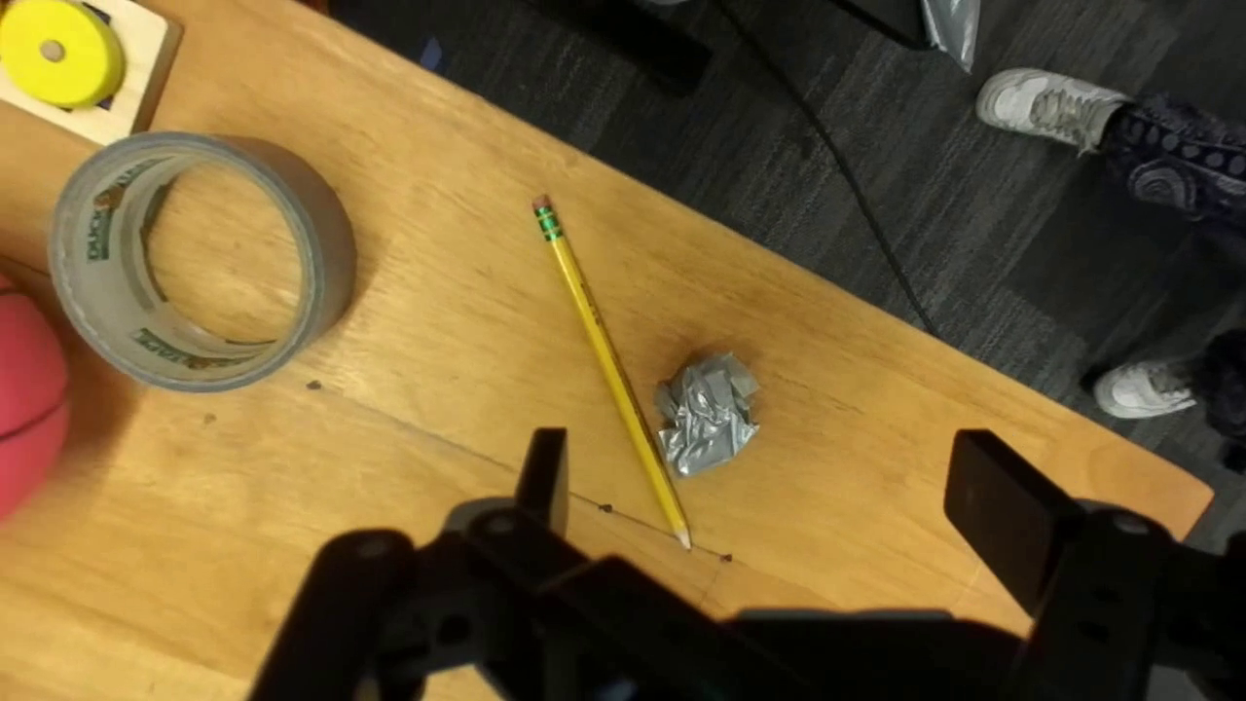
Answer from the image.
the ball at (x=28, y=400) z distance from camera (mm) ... 253
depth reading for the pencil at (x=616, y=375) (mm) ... 323
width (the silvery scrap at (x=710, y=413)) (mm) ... 48
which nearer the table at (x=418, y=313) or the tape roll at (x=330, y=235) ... tape roll
